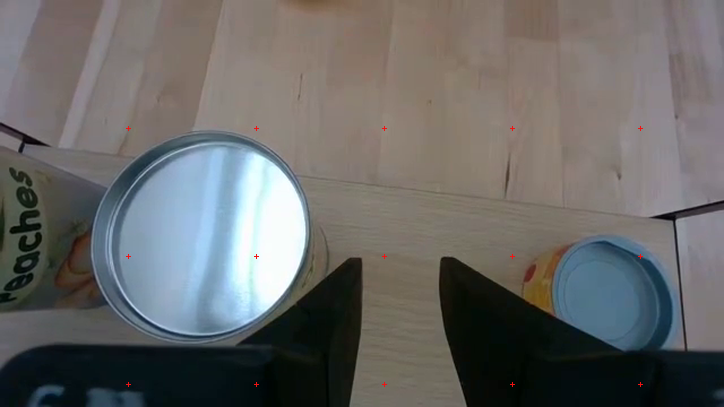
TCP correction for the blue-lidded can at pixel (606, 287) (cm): right by 11.6, then down by 4.9
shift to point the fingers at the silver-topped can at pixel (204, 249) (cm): left by 6.1, then up by 0.4
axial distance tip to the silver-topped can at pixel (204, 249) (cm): 0.7
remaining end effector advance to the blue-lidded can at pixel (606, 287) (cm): 6.8
